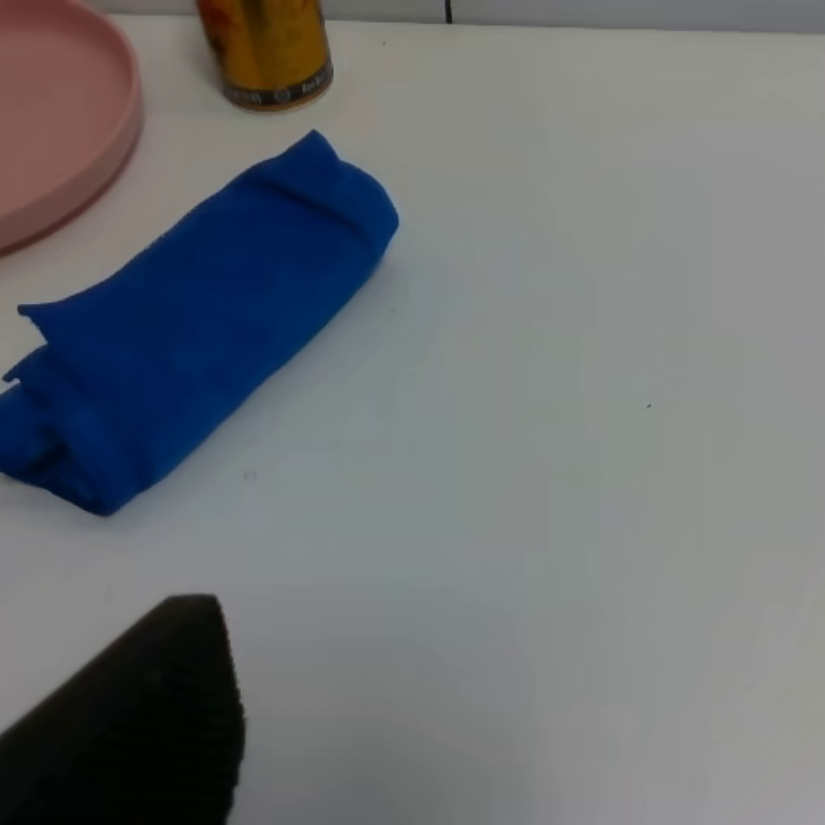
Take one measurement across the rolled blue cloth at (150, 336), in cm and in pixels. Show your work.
Physical size ≈ 19.1 cm
Edges: (5, 473), (340, 159)
Size in pixels = √((340 − 5)² + (473 − 159)²) = 459 px
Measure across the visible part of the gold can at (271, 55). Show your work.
Physical size ≈ 6.3 cm
Edges: (213, 55), (329, 55)
Size in pixels = 329 − 213 = 116 px
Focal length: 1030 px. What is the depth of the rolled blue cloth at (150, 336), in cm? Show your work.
Depth = focal length × physical size / size in pixels = 1030 × 19.1 / 459 = 42.9 cm
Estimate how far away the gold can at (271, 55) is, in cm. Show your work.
Depth = focal length × physical size / size in pixels = 1030 × 6.3 / 116 = 55.9 cm
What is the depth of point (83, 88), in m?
0.598
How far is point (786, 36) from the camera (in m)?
0.618
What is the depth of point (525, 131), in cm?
57.4
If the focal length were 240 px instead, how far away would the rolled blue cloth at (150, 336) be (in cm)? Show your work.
Depth = focal length × physical size / size in pixels = 240 × 19.1 / 459 = 10.0 cm
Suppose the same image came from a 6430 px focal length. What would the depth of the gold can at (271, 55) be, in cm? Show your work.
Depth = focal length × physical size / size in pixels = 6430 × 6.3 / 116 = 349.2 cm
